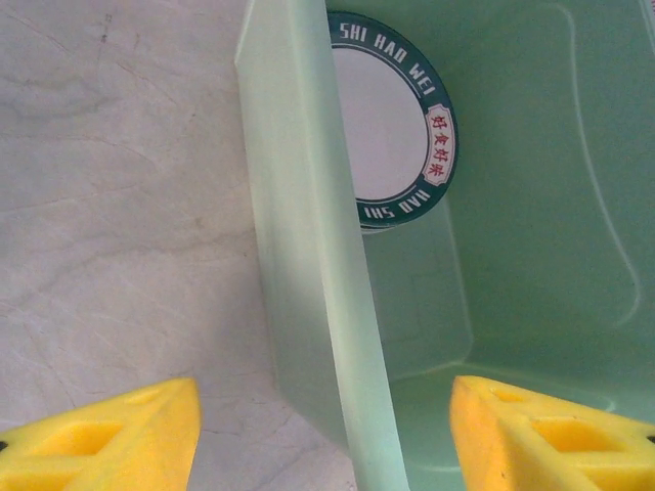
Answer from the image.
The z-distance from the camera to the point at (349, 214) is 14.1 centimeters.
The Euclidean distance from the point at (520, 17) to the point at (349, 214) measures 29.2 centimeters.
The estimated distance from the point at (380, 69) to the point at (53, 328) is 32.0 centimeters.
Relative to the camera, the point at (611, 119) sits at a depth of 27.5 centimeters.
From the viewpoint of this photo, the point at (520, 17) is 32.1 centimeters away.
Comparing the point at (36, 366) with the point at (555, 330), the nearer to the camera is the point at (36, 366).
Of the pair the point at (380, 69) and the point at (53, 328), the one farther out is the point at (380, 69).
